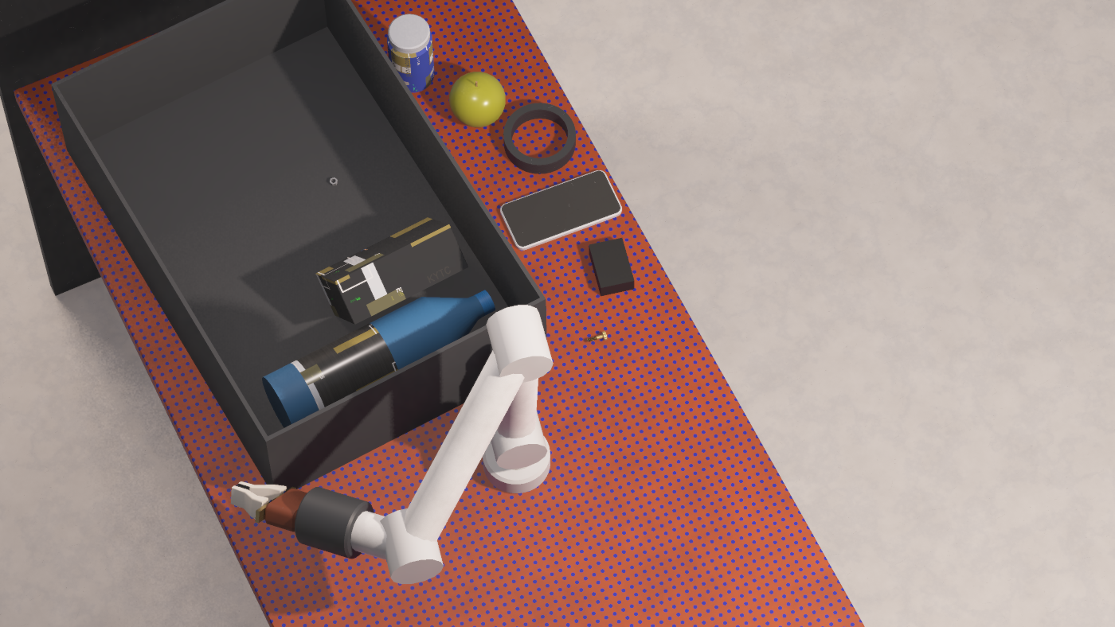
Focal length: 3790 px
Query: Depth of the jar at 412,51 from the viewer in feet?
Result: 16.5 ft
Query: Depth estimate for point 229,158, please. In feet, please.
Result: 16.7 ft
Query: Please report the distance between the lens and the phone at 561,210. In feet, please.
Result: 16.5 ft
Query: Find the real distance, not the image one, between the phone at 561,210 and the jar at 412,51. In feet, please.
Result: 1.0 ft
